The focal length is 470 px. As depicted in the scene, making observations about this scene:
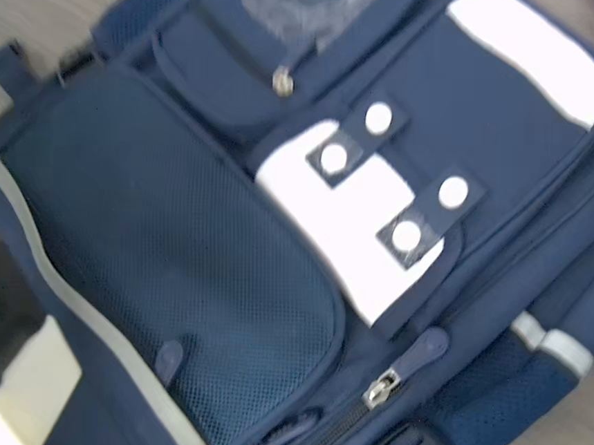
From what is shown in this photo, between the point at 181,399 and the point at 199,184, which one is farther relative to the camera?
the point at 199,184

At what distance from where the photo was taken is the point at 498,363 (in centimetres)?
21.4

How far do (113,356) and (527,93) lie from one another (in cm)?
26.0

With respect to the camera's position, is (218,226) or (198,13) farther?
(198,13)

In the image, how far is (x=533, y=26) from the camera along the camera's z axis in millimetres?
286

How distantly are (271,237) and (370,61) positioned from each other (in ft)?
0.414

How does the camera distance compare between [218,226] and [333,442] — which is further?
[218,226]

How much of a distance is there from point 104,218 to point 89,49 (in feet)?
0.476

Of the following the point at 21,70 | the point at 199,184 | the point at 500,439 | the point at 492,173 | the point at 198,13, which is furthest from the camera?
the point at 21,70

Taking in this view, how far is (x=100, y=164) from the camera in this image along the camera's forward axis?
0.307m

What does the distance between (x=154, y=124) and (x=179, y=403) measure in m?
0.163

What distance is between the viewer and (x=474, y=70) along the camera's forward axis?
279 mm

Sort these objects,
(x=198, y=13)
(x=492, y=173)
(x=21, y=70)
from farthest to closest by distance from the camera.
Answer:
(x=21, y=70)
(x=198, y=13)
(x=492, y=173)

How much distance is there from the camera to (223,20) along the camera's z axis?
13.66 inches

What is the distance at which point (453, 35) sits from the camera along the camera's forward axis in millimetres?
298

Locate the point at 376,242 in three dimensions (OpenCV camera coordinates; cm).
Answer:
(4.2, 1.0, 24.2)

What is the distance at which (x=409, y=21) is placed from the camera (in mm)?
318

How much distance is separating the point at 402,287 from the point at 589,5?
309mm

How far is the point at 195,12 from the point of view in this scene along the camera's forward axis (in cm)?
35.5

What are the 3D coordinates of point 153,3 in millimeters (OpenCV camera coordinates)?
(-97, -141, 372)

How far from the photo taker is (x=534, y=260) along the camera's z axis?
0.722ft

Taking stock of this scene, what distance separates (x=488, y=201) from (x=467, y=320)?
61 mm

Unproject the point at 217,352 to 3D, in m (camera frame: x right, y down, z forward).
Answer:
(-0.039, 0.061, 0.231)
